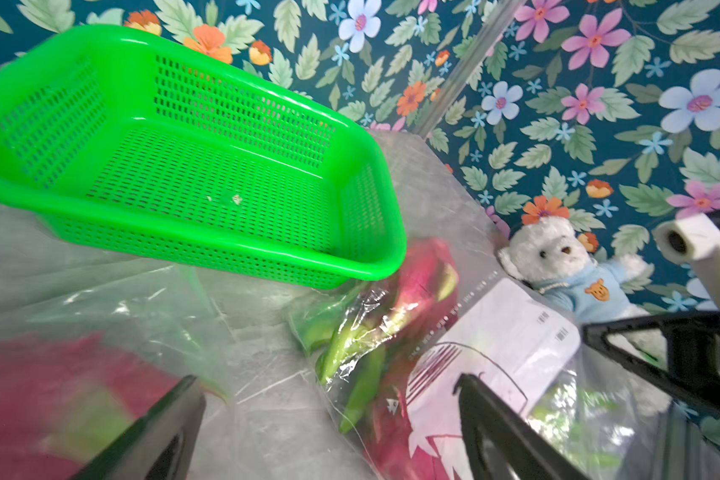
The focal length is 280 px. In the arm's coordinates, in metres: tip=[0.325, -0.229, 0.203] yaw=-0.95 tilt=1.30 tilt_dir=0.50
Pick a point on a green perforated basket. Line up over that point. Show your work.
Green perforated basket: pixel (374, 275)
Spot straight below the gripper: (235, 474)
Gap right in the picture ≈ 0.079 m
Gap up in the picture ≈ 0.131 m
Picture right, in the arm's axes = (cos(yaw), sin(yaw)) = (cos(-0.95), sin(-0.95)) = (0.582, -0.813)
Picture up, in the arm's axes = (-sin(yaw), cos(yaw)) = (0.813, 0.582)
Move = gap right × picture right + gap up × picture up = 0.079 × (0.582, -0.813) + 0.131 × (0.813, 0.582) = (0.152, 0.012) m
New position = tip + move = (0.325, -0.229) + (0.152, 0.012) = (0.477, -0.217) m
Length of the move = √(0.152² + 0.012²) = 0.152 m
Lined up before moving (within 0.02 m)? 0.152 ≥ 0.02, so no
